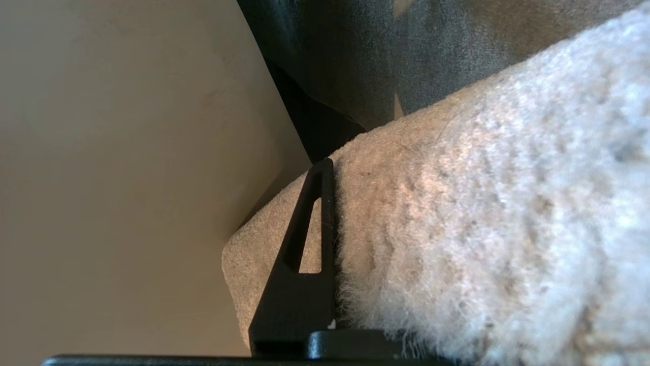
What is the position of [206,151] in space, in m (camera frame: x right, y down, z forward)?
(-0.077, -0.024, 0.212)

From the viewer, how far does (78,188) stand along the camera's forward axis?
0.563 ft

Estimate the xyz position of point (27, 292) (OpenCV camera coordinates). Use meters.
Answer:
(-0.167, 0.058, 0.184)

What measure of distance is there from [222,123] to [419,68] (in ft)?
0.640

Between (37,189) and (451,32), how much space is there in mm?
279

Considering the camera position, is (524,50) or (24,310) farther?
(524,50)

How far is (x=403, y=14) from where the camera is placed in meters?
0.274

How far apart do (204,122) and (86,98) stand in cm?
6.1

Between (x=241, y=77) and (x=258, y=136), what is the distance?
0.157 ft

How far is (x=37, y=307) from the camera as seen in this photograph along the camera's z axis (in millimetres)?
193

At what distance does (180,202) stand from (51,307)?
9.5 centimetres

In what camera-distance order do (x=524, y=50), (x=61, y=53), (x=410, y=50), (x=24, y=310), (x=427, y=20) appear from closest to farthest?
1. (x=61, y=53)
2. (x=24, y=310)
3. (x=524, y=50)
4. (x=427, y=20)
5. (x=410, y=50)

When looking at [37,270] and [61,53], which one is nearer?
[61,53]

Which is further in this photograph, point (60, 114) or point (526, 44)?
point (526, 44)

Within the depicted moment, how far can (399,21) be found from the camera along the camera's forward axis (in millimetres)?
284

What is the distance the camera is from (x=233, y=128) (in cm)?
21.7

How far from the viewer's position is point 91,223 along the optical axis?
187 mm

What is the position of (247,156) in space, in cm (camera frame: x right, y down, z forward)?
(-5.7, -2.3, 23.8)

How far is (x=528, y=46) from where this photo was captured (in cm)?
21.1

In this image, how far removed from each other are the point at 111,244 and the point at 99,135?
2.99 inches

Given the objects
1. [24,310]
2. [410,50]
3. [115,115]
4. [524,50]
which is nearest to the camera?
[115,115]

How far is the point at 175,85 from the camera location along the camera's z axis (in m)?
0.175

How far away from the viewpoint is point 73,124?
15.3 cm
